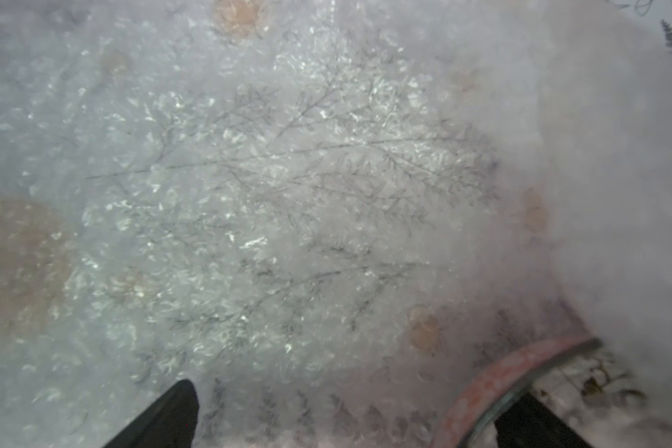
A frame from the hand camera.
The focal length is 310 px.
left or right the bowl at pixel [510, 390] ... right
